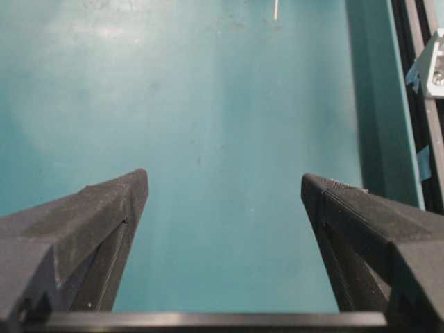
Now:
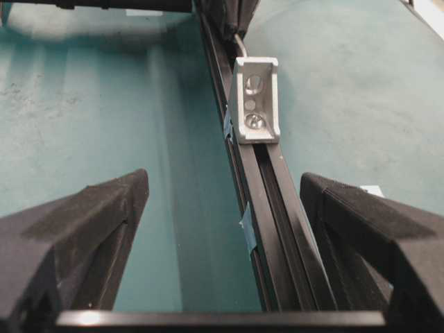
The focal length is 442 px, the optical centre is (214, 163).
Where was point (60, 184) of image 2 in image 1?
[275, 105]
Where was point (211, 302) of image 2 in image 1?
hidden
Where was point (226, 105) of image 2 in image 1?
[414, 59]
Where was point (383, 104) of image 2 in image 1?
out of view
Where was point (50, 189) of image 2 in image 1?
[269, 109]
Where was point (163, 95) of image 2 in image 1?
[347, 29]
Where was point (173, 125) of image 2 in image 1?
[357, 60]
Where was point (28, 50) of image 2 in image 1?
out of view
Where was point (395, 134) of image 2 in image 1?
out of view
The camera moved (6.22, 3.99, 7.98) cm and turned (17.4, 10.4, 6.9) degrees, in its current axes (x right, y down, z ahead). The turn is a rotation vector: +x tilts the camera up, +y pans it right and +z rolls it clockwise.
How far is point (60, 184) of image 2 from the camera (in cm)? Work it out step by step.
Same point in image 1: (275, 105)
Lens distortion: small
Corrected for the turn = (275, 105) rotated by (-17.4, -10.4, -6.9) degrees = (195, 238)
Shift in x = 195 − 60 = 135 px
Pixels from centre = 195 − 214 = -19 px
Depth = (focal length × move right − pixels from centre × move ahead) / shift = (442 × 6.22 − (-19) × 7.98) / 135 = (2749.24 − (-151.62)) / 135 = 2900.86 / 135 = 21.5 cm
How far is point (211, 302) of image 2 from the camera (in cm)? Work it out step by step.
Same point in image 1: hidden, so can't triangulate
Depth by eye ≈ 18.0 cm
